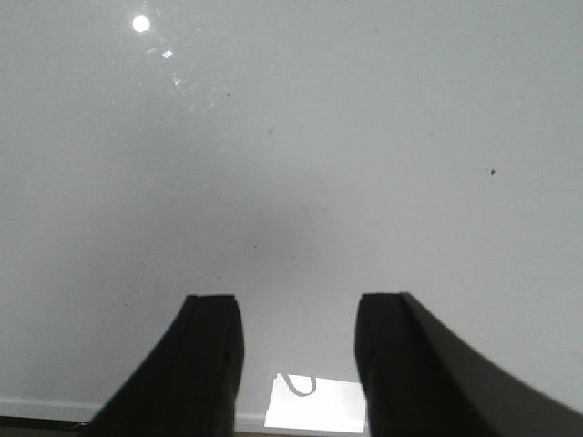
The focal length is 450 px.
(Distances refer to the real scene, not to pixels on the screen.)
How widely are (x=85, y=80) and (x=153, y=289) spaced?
0.141m

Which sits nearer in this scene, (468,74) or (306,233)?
(306,233)

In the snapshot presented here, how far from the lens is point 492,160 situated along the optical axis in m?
0.306

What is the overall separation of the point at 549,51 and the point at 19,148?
36.4cm

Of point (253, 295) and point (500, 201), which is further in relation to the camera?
point (500, 201)

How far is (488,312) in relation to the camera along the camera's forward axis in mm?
287

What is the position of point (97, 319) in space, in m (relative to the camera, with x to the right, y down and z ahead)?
(-0.113, 0.065, 0.266)

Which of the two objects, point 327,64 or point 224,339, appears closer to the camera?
point 224,339

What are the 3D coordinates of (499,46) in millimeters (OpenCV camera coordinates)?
(150, -114, 321)

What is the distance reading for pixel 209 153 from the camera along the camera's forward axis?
0.947 ft

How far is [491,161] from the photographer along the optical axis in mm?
305

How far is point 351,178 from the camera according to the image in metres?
0.294

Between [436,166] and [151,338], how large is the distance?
211 millimetres

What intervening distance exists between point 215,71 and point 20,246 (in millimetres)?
161

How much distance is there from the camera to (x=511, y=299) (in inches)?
11.43

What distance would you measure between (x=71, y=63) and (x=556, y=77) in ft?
1.085

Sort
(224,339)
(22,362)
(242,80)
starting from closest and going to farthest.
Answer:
(224,339), (22,362), (242,80)

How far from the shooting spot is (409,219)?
0.293m

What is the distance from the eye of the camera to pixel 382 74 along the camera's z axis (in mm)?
309

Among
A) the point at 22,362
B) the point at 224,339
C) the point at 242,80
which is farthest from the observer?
the point at 242,80

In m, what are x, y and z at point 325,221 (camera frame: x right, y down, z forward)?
(0.024, 0.009, 0.288)

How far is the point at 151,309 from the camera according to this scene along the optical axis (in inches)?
10.61

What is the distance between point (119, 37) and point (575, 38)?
0.321m
